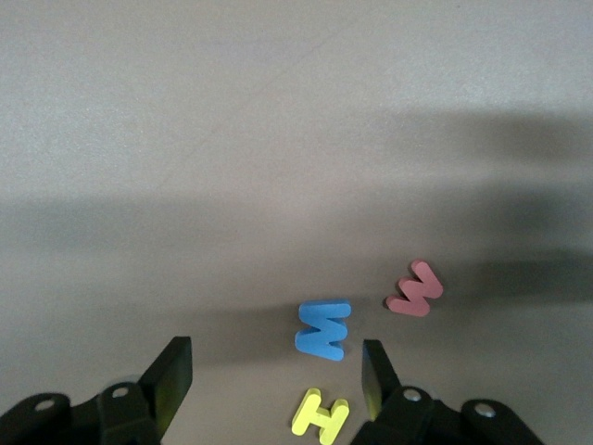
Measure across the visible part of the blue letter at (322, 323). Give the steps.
True span ≈ 3.6 cm
Endpoints: (317, 356), (326, 300)
Apparent span = √((326 - 317)² + (356 - 300)²) = 57 px
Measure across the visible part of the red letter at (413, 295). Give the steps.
True span ≈ 3.2 cm
Endpoints: (401, 313), (432, 270)
Apparent span = √((432 - 401)² + (313 - 270)²) = 53 px
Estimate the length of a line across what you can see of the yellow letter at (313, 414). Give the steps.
True span ≈ 3.1 cm
Endpoints: (298, 408), (342, 426)
Apparent span = √((342 - 298)² + (426 - 408)²) = 48 px
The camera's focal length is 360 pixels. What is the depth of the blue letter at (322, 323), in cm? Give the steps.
Depth = focal length · true span / apparent span = 360 · 3.6 / 57 = 22.7 cm
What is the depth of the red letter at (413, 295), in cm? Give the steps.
Depth = focal length · true span / apparent span = 360 · 3.2 / 53 = 21.7 cm
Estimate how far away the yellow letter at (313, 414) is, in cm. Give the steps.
Depth = focal length · true span / apparent span = 360 · 3.1 / 48 = 23.2 cm
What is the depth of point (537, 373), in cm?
24.0
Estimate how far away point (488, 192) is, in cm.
21.9
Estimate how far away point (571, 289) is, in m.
0.231
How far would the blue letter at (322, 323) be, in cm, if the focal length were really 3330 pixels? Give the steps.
Depth = focal length · true span / apparent span = 3330 · 3.6 / 57 = 210.3 cm
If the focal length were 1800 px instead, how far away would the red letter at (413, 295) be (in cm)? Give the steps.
Depth = focal length · true span / apparent span = 1800 · 3.2 / 53 = 108.7 cm
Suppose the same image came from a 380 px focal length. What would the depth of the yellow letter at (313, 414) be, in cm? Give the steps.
Depth = focal length · true span / apparent span = 380 · 3.1 / 48 = 24.5 cm
